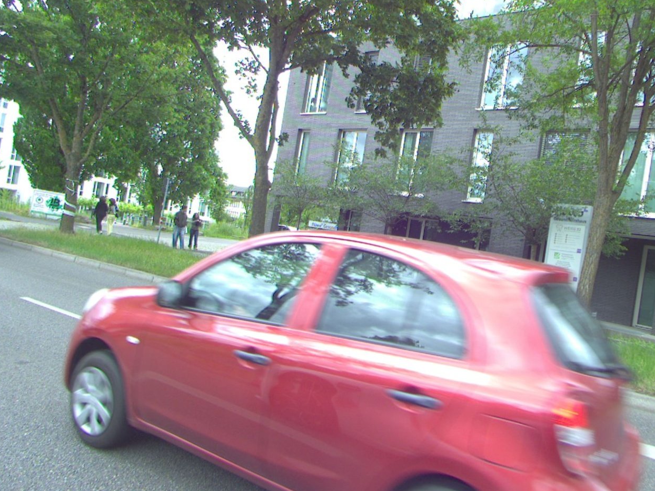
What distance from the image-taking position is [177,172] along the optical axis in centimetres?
3621

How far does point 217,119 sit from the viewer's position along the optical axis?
37769 millimetres

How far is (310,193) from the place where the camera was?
69.0ft

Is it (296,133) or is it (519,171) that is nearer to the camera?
(519,171)

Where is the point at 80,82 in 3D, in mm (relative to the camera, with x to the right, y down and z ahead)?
(-7969, -5126, 18094)

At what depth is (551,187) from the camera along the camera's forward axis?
1361 cm

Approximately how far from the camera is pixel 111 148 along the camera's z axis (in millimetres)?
32255

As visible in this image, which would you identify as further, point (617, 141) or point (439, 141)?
point (439, 141)

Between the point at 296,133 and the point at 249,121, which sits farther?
the point at 296,133

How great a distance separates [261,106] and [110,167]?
2693cm

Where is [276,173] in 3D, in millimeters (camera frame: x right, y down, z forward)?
(-2030, -2865, 21847)

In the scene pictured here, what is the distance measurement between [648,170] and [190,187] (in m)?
28.7

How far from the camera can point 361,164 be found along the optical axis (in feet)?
62.9

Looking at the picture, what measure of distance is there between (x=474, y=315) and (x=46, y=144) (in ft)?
113

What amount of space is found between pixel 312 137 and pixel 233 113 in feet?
41.6

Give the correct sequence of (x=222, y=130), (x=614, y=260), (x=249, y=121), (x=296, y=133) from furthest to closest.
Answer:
1. (x=222, y=130)
2. (x=296, y=133)
3. (x=614, y=260)
4. (x=249, y=121)

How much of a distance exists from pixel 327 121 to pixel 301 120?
1754mm

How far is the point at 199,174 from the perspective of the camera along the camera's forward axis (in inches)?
1418

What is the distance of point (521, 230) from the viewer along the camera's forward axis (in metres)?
14.4

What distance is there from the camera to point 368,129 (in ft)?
75.3

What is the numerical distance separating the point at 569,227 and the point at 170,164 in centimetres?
3117

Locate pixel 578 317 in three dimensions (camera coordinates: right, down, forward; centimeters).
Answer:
(97, 27, 192)

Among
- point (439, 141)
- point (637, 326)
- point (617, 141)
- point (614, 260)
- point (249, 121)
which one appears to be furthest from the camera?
point (439, 141)
